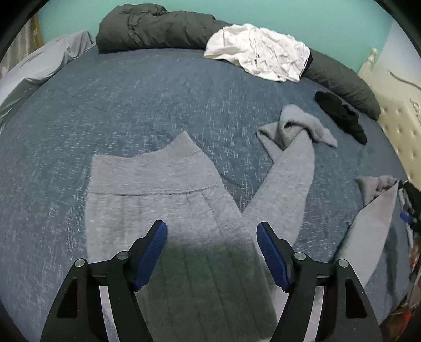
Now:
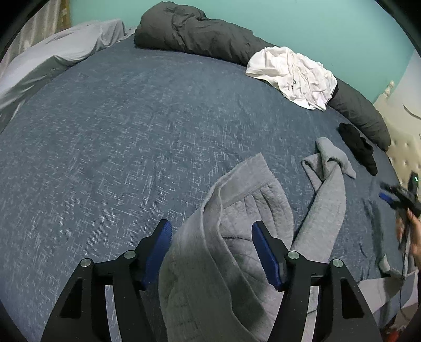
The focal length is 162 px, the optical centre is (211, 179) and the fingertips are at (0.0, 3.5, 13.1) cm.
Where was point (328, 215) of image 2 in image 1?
[283, 189]
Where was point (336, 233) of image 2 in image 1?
[297, 212]
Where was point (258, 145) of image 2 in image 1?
[198, 121]
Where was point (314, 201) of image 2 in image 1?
[267, 174]
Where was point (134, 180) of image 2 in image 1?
[73, 175]
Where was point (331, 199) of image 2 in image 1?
[289, 169]
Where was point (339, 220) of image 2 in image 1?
[301, 193]
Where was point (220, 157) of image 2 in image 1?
[149, 140]
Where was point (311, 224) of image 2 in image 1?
[255, 201]
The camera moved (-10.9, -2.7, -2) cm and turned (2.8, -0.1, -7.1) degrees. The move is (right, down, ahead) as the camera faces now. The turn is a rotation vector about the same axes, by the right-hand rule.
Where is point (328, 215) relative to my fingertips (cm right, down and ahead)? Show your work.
Same point in image 1: (283, 189)
Lens distortion: too large to triangulate
Depth ~ 22.6 cm
Right of the camera ~ 20.7 cm
Down from the camera ~ 6.5 cm
Offset = (right, down, depth) - fingertips = (20.7, 6.5, 22.6) - (0.0, 3.5, 13.1) = (20.7, 3.0, 9.5) cm
Is that point where the fingertips would close? no
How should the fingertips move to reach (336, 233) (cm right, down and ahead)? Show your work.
Same point in image 1: (297, 212)
Lens distortion: too large to triangulate
Depth ~ 20.6 cm
Right of the camera ~ 21.5 cm
Down from the camera ~ 9.5 cm
Offset = (right, down, depth) - fingertips = (21.5, 9.5, 20.6) - (0.0, 3.5, 13.1) = (21.5, 6.0, 7.5) cm
Is that point where the fingertips would close? no
